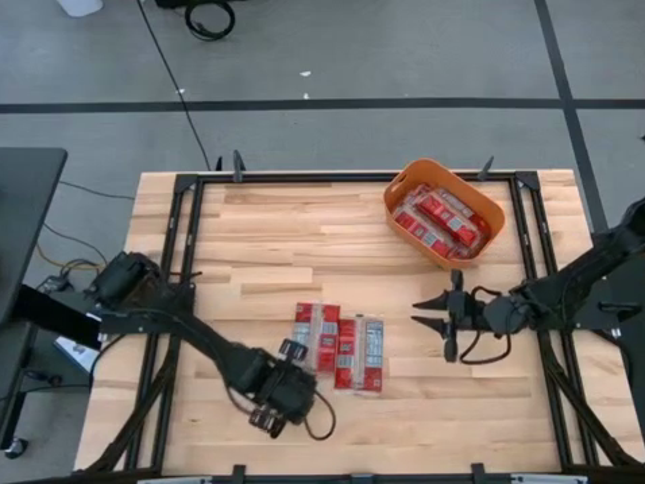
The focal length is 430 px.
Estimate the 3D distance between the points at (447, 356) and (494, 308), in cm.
13.4
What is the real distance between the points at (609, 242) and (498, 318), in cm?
22.3
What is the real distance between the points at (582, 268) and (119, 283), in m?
0.763
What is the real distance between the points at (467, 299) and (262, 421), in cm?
46.0
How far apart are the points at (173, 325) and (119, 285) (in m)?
0.106
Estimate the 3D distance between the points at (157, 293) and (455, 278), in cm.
54.8
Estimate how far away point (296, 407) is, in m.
0.715
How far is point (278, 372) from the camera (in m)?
0.748
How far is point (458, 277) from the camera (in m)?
0.868
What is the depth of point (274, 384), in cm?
73.9
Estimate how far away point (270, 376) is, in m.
0.740
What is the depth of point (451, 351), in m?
0.805
